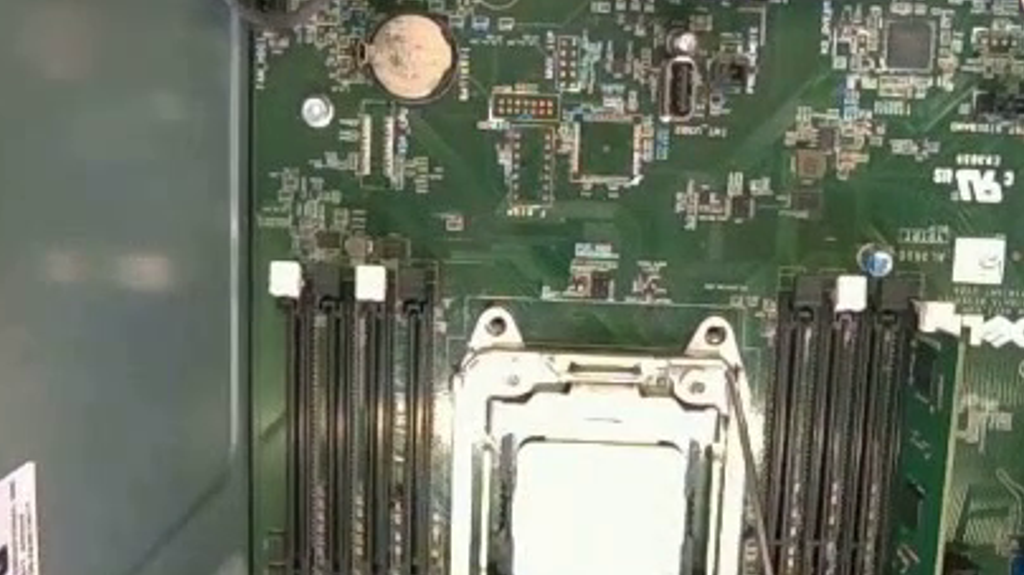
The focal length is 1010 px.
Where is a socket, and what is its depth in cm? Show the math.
Position in the image: (477, 396)
Edges: (450, 497), (757, 501)
Size in the image = √((757 - 450)² + (501 - 497)²) = 307 px
Real size ≈ 8.1 cm
Depth = focal length · real size / size in the image = 1010 · 8.1 / 307 = 26.6 cm
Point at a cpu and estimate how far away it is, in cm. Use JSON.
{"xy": [612, 510], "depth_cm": 25.8}
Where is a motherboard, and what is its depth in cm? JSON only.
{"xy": [525, 216], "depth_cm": 25.7}
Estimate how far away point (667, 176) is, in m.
0.256
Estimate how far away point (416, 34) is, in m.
0.245
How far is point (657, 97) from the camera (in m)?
0.253
